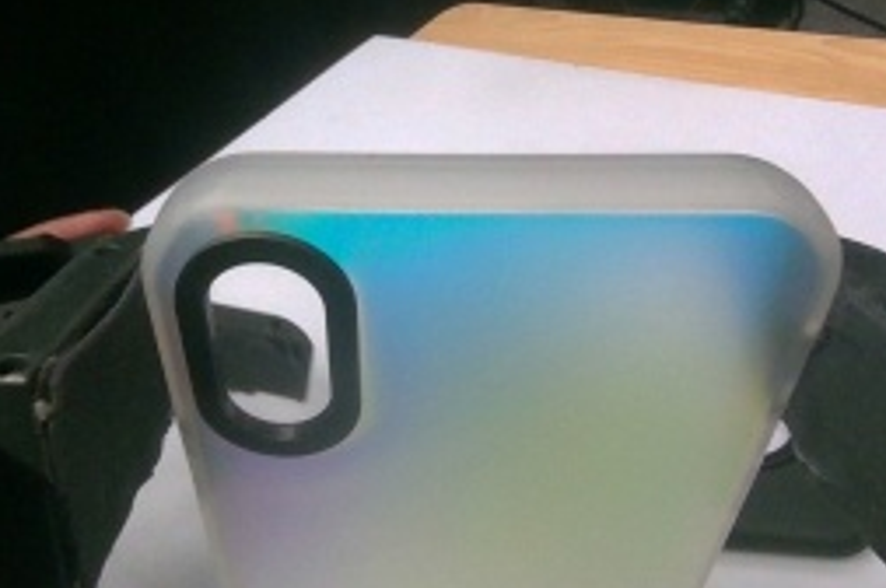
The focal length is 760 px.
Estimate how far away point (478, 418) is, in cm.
7.8
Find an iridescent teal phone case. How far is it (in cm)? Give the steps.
Location: (572, 306)
Endpoints: (176, 402), (782, 402)
Span in pixels = 782 - 176 = 606 px
Physical span ~ 6.2 cm
Depth = focal length * physical span / span in pixels = 760 * 6.2 / 606 = 7.8 cm
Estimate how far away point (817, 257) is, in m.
0.069
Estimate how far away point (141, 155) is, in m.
1.068
